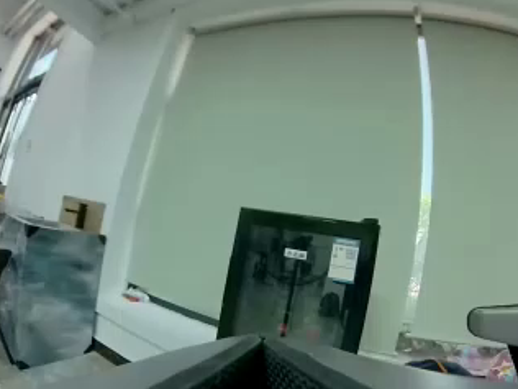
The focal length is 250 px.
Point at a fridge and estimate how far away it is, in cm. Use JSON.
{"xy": [300, 283], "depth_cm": 62.5}
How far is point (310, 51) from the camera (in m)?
1.432
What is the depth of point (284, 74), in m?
1.464
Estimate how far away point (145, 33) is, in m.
1.760
